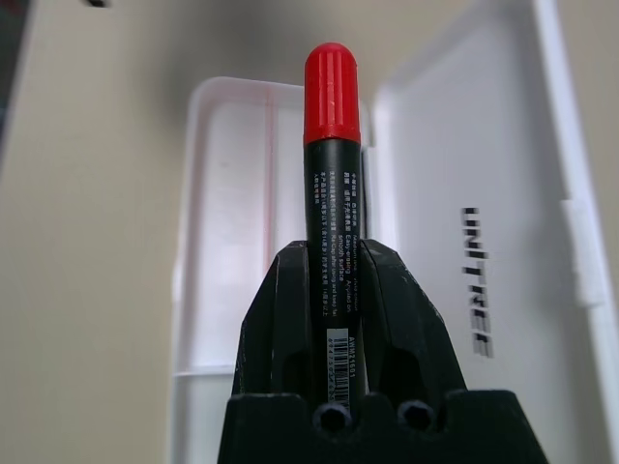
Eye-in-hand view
[request] What's the distance between the spot at 100,337 and the spot at 331,293?
a: 4.3 inches
b: 7.7 inches
c: 13.8 inches
[reply] a
[request] the spot at 333,353 or the spot at 18,402 nearer to camera
a: the spot at 18,402
b: the spot at 333,353
[reply] b
[request] Estimate how far the spot at 486,329 lies from the spot at 345,122 in the physical scene.
a: 3.3 inches
b: 9.9 inches
c: 5.8 inches
d: 17.1 inches
[reply] a
[request] Check if the spot at 486,329 is closer to camera than the spot at 100,337.
a: No
b: Yes
[reply] b
[request] am i right that the spot at 331,293 is further from camera than the spot at 246,71
a: No
b: Yes
[reply] a
[request] How far away from the viewer does the spot at 345,122 sit?
a: 8.8 inches
b: 4.7 inches
[reply] b
